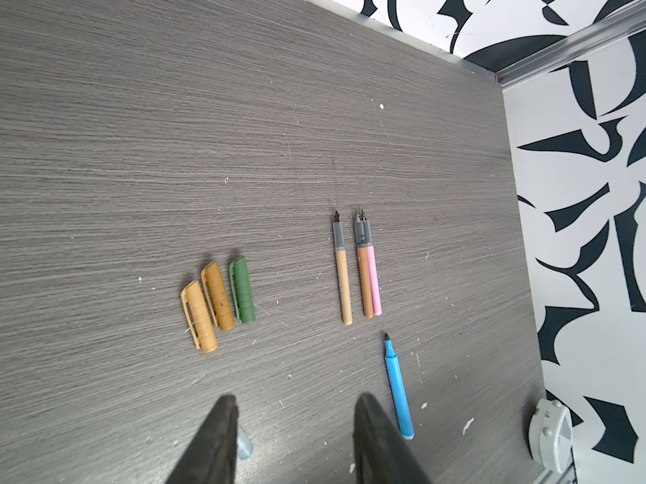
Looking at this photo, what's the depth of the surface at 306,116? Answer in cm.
37.4
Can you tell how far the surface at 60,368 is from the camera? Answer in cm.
21.5
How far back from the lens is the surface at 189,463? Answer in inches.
2.6
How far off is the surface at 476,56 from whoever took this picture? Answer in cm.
65.9
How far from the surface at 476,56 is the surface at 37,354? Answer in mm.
790
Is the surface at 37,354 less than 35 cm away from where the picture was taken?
yes
